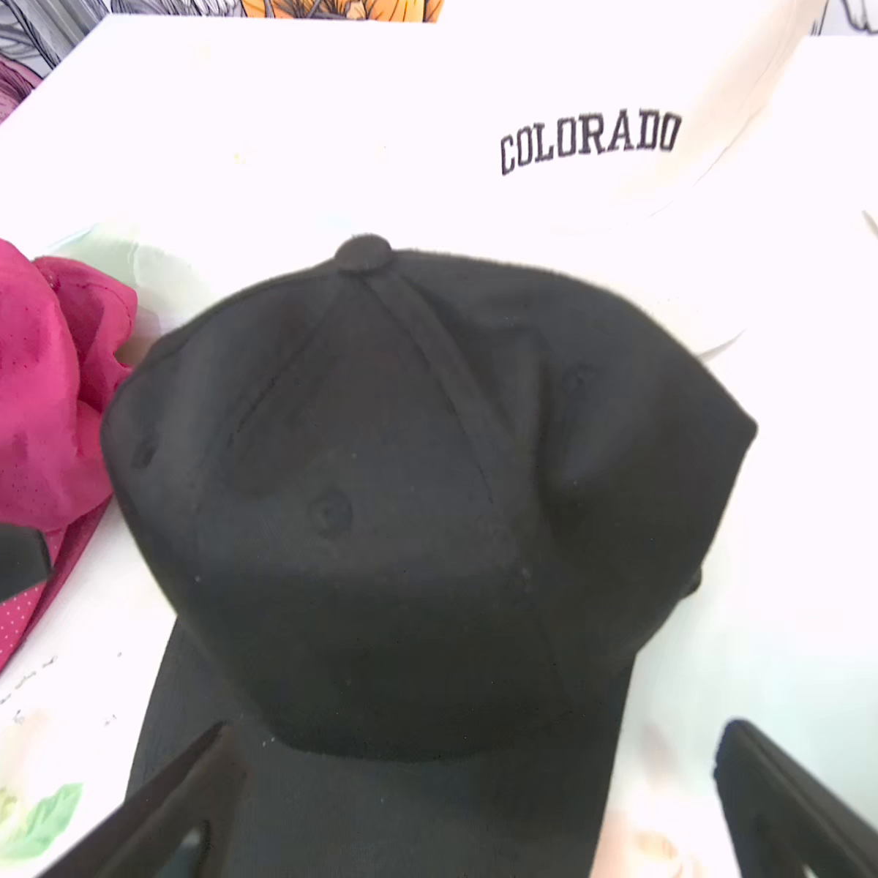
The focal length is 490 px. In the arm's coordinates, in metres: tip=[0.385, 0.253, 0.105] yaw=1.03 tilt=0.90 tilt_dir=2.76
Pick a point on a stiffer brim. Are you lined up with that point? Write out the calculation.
Stiffer brim: pixel (399, 821)
Where the gripper would land if it went straight down: (528, 721)
Offset right in the image ≈ -0.043 m
Offset up in the image ≈ -0.028 m
Image right, in the arm's axes = (cos(yaw), sin(yaw)) = (cos(1.03), sin(1.03)) = (0.515, 0.857)
Image up, in the arm's axes = (-sin(yaw), cos(yaw)) = (-0.857, 0.515)
Move = offset right * image right + offset up * image up = -0.043 * (0.515, 0.857) + (-0.028) * (-0.857, 0.515) = (0.002, -0.051) m
New position = tip + move = (0.385, 0.253) + (0.002, -0.051) = (0.387, 0.202) m
Length of the move = sqrt(0.002^2 + (-0.051)^2) = 0.051 m
Lined up (within 0.02 m)? 0.051 >= 0.02, so no
